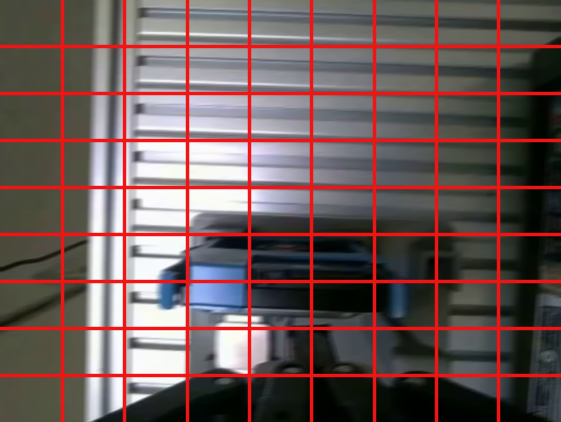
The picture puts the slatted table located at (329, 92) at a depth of 34.4 centimetres.
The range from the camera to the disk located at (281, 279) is 19.5 centimetres.
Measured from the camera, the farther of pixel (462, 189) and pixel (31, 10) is pixel (31, 10).
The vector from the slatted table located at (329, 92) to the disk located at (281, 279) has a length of 20.1 centimetres.
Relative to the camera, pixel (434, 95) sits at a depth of 34.2 centimetres.
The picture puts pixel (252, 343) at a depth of 32.9 centimetres.
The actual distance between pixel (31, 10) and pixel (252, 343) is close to 124.9 centimetres.
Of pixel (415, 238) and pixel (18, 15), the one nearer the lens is pixel (415, 238).
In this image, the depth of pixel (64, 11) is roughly 114.3 centimetres.
